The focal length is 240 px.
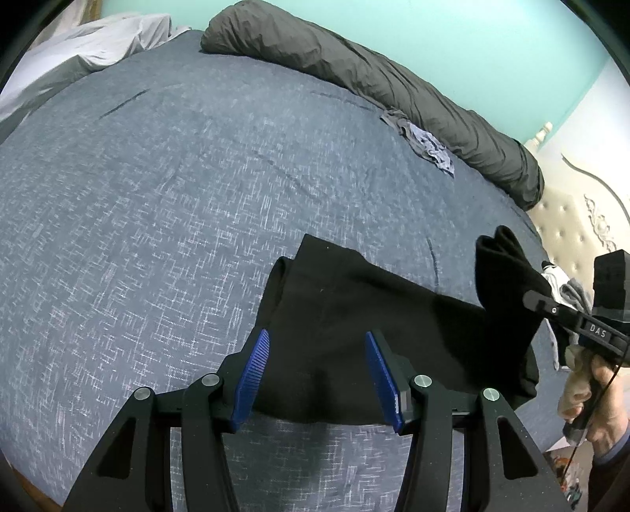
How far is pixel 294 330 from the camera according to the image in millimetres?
211

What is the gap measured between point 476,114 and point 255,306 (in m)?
1.378

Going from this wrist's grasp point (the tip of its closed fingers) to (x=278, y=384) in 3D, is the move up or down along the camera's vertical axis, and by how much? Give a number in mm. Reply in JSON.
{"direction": "down", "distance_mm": 64}

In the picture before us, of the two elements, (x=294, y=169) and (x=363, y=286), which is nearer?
(x=363, y=286)

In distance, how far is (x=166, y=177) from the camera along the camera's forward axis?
0.828ft

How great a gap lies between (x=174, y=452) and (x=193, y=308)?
13.5 centimetres

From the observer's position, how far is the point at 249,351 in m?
0.094

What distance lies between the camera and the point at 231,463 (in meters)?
0.143

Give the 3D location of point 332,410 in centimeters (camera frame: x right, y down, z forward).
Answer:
(1.5, 13.0, 19.4)

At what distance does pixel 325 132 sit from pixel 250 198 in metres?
0.291

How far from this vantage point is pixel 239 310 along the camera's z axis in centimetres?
22.2

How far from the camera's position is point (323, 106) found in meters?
0.549

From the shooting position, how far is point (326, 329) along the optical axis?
0.226 m

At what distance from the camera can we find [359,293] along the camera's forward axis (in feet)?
0.852

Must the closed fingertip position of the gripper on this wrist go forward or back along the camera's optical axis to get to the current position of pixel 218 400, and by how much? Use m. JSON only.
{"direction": "back", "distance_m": 0.063}

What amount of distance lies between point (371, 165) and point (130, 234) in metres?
0.452

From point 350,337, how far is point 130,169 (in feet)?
1.130

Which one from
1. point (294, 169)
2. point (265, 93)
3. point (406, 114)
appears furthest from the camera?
point (406, 114)

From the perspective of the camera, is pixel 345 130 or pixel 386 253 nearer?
pixel 386 253

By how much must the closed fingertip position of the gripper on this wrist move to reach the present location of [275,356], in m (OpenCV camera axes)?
(-0.034, 0.040, 0.064)

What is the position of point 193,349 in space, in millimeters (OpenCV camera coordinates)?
(-107, 71, 184)

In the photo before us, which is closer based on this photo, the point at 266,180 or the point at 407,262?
the point at 266,180

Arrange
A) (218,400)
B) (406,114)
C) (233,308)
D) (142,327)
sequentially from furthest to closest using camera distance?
(406,114) > (233,308) > (142,327) > (218,400)

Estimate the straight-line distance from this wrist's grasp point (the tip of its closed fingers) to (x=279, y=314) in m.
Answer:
0.086

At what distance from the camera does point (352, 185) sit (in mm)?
400

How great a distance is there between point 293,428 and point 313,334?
0.301ft

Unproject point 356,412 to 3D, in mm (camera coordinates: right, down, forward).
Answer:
(39, 138, 200)
